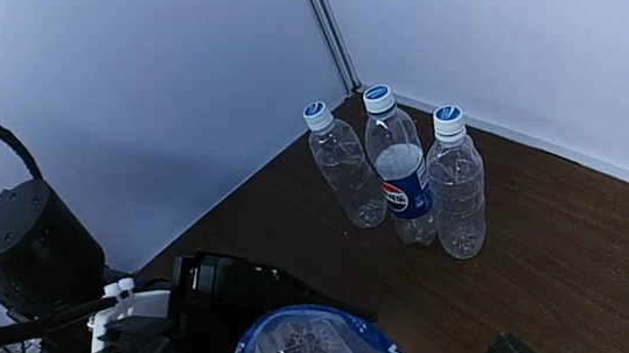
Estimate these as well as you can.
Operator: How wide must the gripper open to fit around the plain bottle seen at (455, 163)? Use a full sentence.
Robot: To fit around the plain bottle seen at (455, 163), the fingers should spread 58mm.
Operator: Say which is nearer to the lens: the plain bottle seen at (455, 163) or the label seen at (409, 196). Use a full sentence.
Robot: Out of the plain bottle seen at (455, 163) and the label seen at (409, 196), closest to the camera is the plain bottle.
